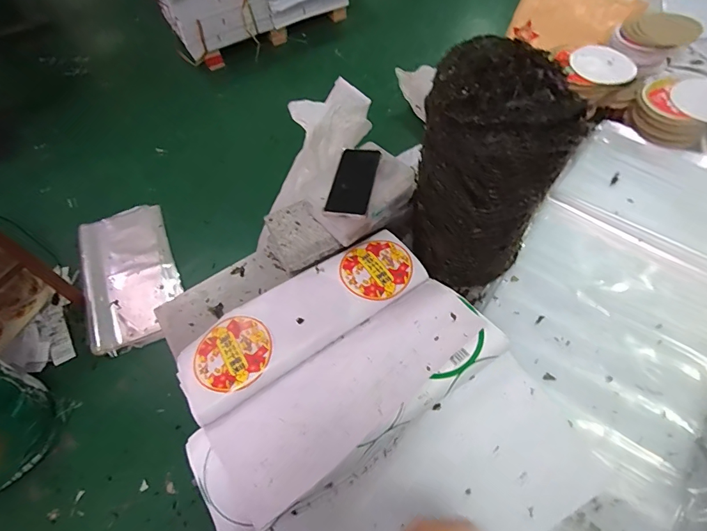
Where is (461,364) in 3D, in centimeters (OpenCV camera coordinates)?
(17.1, 15.7, 65.1)

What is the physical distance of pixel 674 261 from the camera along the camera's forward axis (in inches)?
30.50

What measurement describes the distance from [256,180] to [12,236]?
0.96 metres

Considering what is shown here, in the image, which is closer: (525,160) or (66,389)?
(525,160)

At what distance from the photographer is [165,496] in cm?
118.8

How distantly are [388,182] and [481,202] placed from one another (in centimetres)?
21.3

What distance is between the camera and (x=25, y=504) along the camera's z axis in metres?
1.18

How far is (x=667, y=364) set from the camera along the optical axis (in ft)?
2.21

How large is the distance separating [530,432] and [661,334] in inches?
11.72

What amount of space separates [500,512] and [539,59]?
1.982 ft

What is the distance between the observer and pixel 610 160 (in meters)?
0.90

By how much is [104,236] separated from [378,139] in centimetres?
126.2

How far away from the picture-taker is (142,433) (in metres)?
1.27

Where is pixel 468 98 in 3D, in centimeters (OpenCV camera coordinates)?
(14.0, -20.3, 50.0)

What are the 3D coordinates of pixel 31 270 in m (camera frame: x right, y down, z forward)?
(-1.069, 0.018, 1.364)

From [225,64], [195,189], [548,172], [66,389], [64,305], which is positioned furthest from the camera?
[225,64]

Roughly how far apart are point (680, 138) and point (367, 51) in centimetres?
162.0

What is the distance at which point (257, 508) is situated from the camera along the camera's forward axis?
1.875 ft

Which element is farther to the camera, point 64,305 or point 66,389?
point 64,305

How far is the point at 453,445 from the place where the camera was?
24.84 inches

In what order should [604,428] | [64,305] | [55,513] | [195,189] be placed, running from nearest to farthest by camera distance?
[604,428], [55,513], [64,305], [195,189]

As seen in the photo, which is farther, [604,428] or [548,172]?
[604,428]

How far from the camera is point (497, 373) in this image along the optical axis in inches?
26.63
